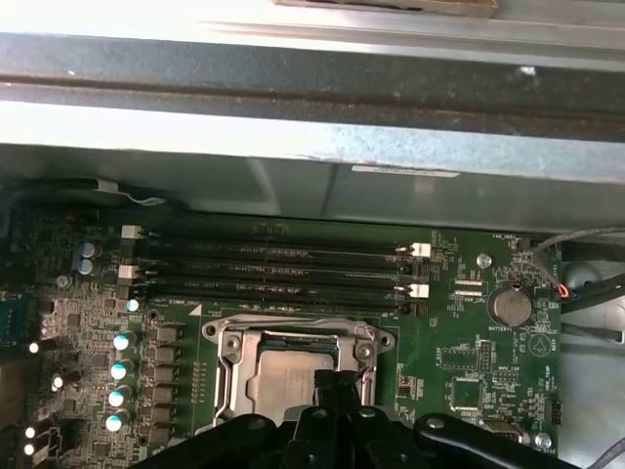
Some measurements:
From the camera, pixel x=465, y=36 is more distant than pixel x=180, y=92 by 7.2in.
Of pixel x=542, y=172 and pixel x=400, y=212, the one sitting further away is pixel x=400, y=212.
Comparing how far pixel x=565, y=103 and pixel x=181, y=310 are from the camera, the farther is pixel x=181, y=310.
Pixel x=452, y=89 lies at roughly 2.5in from the camera.
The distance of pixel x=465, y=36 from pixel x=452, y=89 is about 8.8in.
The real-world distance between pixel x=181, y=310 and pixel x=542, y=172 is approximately 7.4in.
